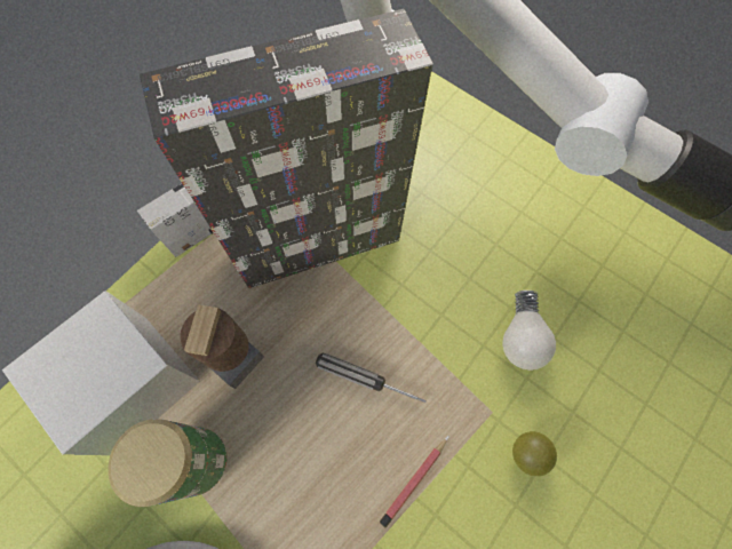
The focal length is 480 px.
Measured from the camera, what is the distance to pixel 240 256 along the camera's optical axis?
18.99 inches

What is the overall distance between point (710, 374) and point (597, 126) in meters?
0.32

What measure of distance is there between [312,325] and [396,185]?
0.19 metres

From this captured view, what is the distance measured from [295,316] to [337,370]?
84mm

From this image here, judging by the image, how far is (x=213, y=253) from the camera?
57.9 centimetres

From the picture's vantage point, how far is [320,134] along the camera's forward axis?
35.2 cm

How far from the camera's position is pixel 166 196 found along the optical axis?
1.705ft

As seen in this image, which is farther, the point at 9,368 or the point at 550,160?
the point at 550,160

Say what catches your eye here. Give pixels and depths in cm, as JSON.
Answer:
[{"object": "bulb", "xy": [528, 334], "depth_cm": 49.5}, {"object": "box", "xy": [297, 142], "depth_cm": 35.1}, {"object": "screwdriver", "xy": [357, 374], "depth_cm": 51.1}]

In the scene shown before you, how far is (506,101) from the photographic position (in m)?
1.63

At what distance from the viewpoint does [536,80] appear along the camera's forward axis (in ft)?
1.44

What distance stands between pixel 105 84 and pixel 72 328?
1507 millimetres

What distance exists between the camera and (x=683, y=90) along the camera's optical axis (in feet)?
5.44

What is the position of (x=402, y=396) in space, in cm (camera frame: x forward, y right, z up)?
(52.1, 3.9, -13.3)

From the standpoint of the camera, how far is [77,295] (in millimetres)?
1348

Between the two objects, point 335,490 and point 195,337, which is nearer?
point 195,337

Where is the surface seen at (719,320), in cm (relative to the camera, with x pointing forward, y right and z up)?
(56.0, 41.4, -5.4)
